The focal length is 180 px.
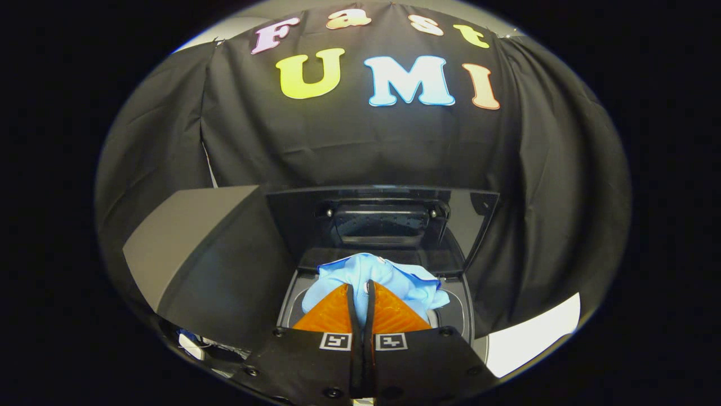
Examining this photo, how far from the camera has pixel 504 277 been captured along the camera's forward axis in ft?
2.120

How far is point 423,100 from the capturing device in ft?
2.021

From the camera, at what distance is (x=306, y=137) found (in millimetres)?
764

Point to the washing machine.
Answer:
[462, 316]

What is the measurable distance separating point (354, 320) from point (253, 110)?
3.387ft

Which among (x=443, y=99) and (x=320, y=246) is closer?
(x=320, y=246)

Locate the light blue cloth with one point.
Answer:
(388,276)

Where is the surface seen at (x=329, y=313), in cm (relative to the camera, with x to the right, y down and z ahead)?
(-2.1, 6.8, 9.0)

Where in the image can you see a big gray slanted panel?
[186,248]

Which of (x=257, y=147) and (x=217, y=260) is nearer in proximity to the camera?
(x=217, y=260)

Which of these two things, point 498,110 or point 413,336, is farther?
point 498,110

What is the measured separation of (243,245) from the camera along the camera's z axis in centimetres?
25.7

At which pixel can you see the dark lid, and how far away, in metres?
(383,220), 0.288 metres

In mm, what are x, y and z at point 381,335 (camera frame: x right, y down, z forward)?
(7, 65, 66)

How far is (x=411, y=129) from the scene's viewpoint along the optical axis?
701mm

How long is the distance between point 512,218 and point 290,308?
991 mm

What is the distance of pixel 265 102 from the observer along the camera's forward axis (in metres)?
0.653

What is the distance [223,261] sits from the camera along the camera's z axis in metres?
0.206

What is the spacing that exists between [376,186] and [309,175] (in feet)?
2.242

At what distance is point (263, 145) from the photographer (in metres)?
0.784

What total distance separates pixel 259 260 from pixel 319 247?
0.409 feet
